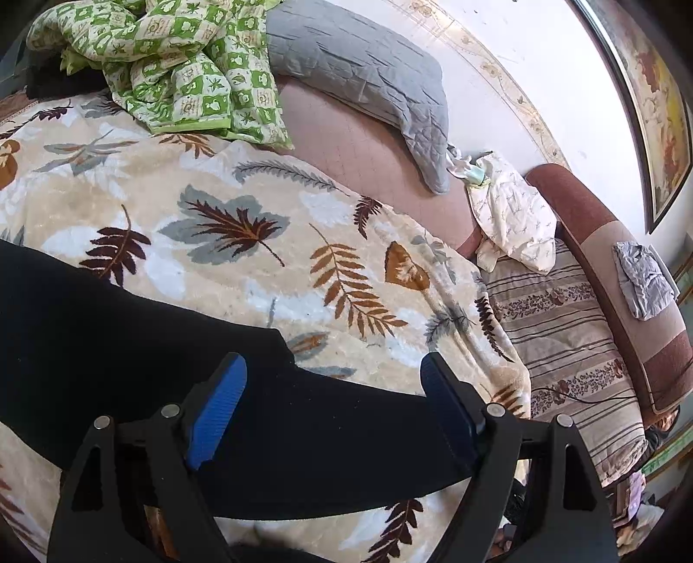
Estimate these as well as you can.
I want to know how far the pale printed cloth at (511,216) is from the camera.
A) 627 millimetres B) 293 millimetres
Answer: A
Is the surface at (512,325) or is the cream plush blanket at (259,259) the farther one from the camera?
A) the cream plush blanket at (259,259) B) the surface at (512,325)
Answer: B
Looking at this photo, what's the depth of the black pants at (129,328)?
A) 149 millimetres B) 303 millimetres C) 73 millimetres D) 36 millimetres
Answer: A
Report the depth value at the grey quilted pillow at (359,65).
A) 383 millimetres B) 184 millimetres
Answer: A
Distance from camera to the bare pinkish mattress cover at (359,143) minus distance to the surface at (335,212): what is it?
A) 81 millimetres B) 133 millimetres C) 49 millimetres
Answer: A
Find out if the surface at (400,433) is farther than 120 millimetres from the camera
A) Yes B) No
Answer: A
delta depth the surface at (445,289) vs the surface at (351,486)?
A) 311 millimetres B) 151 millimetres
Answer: A
